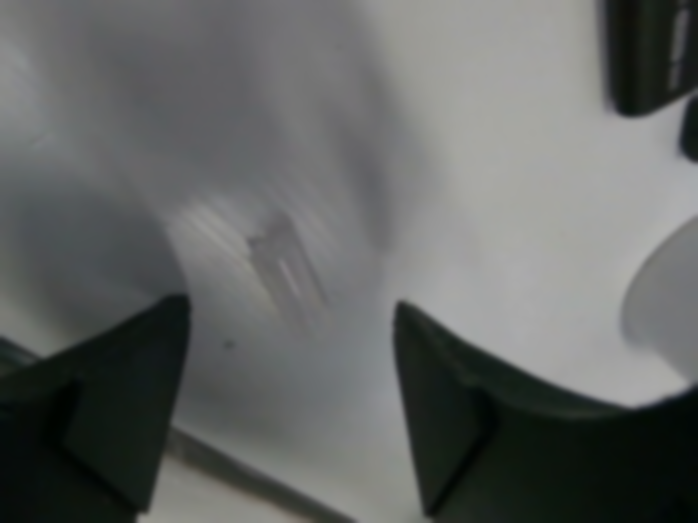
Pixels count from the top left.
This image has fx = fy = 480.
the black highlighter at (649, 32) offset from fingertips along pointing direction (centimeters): 4
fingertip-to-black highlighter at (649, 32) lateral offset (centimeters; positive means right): +9
